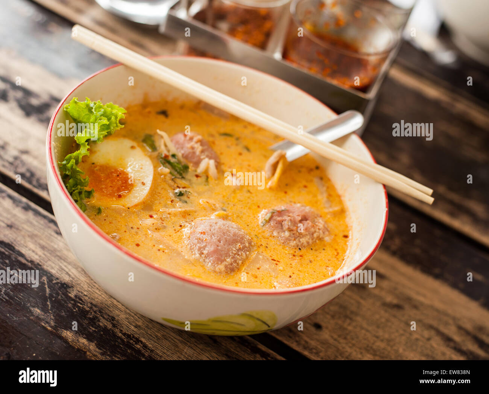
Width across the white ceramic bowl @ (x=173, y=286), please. approx. 6 inches
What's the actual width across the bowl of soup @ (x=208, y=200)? approx. 7 inches
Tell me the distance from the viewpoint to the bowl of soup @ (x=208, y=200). approx. 15 inches
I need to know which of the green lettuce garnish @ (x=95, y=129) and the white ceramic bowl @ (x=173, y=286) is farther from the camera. the green lettuce garnish
